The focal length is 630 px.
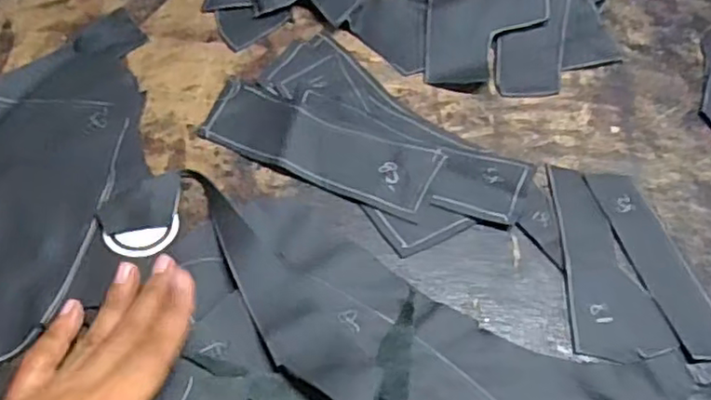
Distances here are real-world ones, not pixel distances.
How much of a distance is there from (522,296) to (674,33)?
24.9 cm

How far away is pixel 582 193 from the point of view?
14.97 inches

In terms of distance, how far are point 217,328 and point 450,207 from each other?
14.6cm

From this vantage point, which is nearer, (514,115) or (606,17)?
(514,115)

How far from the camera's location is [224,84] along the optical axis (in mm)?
407

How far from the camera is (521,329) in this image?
1.097 feet

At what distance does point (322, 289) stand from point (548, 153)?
0.558ft

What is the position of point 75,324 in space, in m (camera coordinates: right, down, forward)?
(-0.137, 0.061, 0.304)

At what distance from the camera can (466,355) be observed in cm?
32.0

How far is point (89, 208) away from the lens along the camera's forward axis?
34.6cm

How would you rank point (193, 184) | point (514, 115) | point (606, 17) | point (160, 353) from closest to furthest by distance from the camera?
point (160, 353) < point (193, 184) < point (514, 115) < point (606, 17)

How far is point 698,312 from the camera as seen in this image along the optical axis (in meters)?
0.346

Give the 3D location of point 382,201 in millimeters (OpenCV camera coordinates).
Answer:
(15, 1, 364)

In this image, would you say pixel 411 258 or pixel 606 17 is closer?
pixel 411 258

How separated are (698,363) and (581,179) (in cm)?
11.7

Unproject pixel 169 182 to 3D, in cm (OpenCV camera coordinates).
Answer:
(-10.8, -1.0, 36.4)

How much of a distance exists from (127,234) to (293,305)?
0.334 ft

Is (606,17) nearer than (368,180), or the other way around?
(368,180)

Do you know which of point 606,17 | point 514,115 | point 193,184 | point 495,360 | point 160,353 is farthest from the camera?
point 606,17

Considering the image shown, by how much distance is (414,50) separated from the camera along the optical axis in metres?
0.431

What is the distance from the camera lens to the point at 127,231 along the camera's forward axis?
0.342 meters

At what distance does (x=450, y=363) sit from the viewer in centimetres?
31.7
